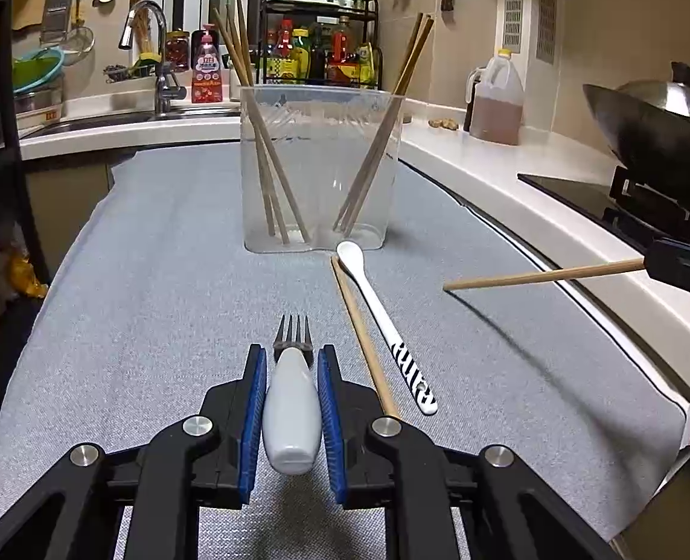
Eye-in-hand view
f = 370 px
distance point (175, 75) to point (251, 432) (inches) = 53.0
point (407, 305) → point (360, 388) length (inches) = 8.0
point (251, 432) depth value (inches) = 3.2
